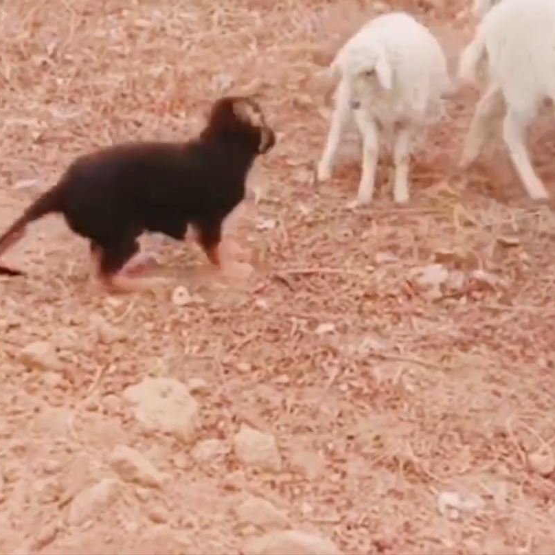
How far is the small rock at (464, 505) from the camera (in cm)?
377.9
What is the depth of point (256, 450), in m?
3.87
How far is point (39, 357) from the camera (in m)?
4.18
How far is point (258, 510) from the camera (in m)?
3.60
